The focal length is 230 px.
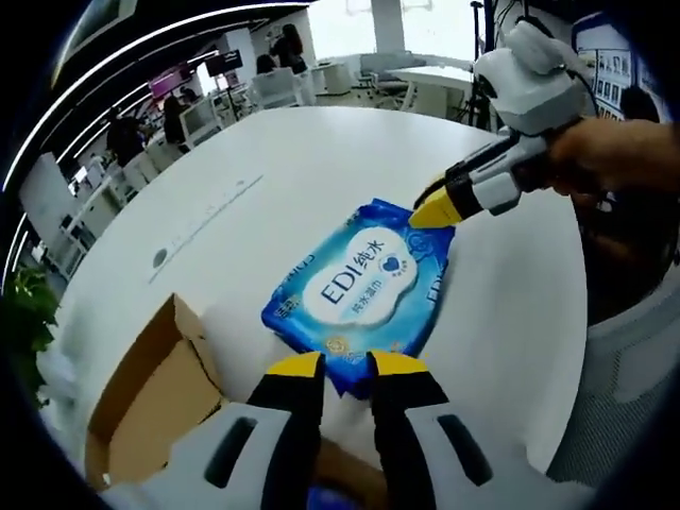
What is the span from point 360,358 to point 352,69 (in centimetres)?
512.4

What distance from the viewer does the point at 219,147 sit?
0.587 meters

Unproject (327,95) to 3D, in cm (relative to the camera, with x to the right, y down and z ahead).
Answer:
(-41.9, -331.2, 386.6)

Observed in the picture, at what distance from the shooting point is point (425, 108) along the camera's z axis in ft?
7.799

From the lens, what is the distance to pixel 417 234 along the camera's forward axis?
0.696 feet

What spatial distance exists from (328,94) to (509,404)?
16.659 feet

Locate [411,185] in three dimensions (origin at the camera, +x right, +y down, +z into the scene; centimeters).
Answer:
(9.5, -9.9, 31.3)

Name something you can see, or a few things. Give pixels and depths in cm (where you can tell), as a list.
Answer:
- shoe box [149,393]
- white bench [276,181]: 36.8 cm
- wipes pack [363,286]: 18.1 cm

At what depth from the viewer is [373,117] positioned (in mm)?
533

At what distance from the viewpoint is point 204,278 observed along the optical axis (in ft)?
0.820

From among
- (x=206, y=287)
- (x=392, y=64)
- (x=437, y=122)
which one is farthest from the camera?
(x=392, y=64)

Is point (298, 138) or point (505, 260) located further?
point (298, 138)

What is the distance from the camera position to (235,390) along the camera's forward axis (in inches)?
6.37

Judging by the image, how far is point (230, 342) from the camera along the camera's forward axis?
0.194 m

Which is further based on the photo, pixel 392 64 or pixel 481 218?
pixel 392 64

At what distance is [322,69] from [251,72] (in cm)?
237.6

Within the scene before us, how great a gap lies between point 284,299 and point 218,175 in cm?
41.6

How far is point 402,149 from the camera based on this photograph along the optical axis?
0.390 m
